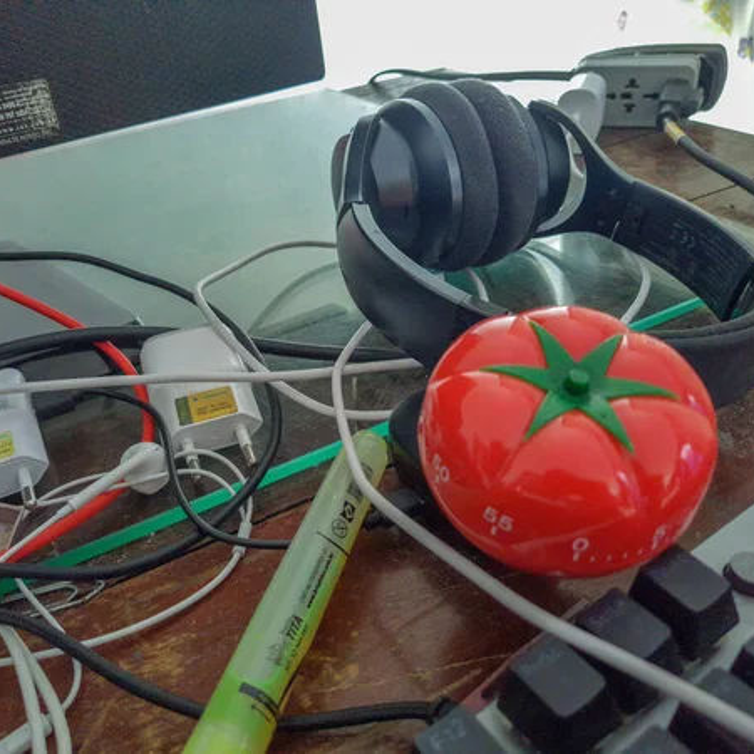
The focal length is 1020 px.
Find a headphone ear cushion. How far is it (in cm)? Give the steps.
Pixel: (469, 173)
Opposite edges: (449, 86), (478, 258)
Size in the image = sqrt((478 - 449)^2 + (258 - 86)^2) = 174 px
True size: about 6.3 cm
Distance from the camera = focal length * true size / size in the image = 1020 * 6.3 / 174 = 36.9 cm
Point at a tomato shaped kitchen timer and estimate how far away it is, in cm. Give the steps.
Pixel: (567, 441)
Opposite edges: (423, 407), (711, 475)
Size in the image = sqrt((711 - 423)^2 + (475 - 407)^2) = 296 px
True size: about 7.2 cm
Distance from the camera = focal length * true size / size in the image = 1020 * 7.2 / 296 = 24.8 cm
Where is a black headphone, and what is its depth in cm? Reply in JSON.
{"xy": [510, 200], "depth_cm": 37.7}
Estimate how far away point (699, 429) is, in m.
0.250
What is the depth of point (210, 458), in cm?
36.4
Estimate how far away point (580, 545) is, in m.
0.247
